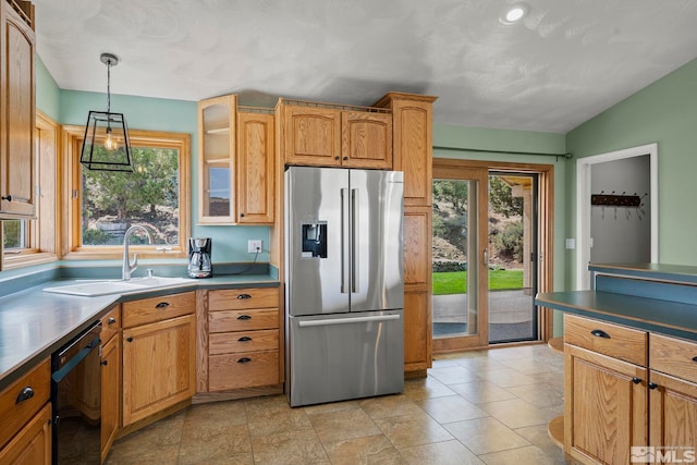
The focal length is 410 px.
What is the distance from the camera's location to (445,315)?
4395 mm

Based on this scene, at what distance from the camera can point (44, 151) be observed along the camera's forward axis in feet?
10.2

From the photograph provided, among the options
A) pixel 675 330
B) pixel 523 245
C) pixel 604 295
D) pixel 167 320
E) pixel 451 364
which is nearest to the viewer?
pixel 675 330

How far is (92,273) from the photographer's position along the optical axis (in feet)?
10.6

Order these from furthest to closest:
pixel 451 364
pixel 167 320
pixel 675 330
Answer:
pixel 451 364
pixel 167 320
pixel 675 330

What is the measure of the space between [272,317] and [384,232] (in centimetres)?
108

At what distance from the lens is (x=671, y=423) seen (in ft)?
5.45

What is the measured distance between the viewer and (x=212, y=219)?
339cm

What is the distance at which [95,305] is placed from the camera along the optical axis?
2.14 m

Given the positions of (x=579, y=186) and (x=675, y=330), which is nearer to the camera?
(x=675, y=330)

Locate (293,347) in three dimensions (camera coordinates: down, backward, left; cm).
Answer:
(84, -302, 40)

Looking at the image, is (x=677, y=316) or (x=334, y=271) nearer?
(x=677, y=316)

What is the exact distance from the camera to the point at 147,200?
11.6ft

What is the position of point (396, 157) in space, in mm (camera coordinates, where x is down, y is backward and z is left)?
(-623, -3432, -402)

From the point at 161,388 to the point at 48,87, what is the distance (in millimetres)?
2280

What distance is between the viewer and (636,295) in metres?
2.30

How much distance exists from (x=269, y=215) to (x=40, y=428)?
2167mm

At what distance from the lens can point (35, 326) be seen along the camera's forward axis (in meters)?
1.71

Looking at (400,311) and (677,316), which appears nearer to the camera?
(677,316)

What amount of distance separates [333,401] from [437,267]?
1881mm

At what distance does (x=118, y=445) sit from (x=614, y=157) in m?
4.84

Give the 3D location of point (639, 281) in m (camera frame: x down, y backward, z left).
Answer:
(0.27, -2.28, -1.60)

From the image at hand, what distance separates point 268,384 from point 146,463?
102 centimetres
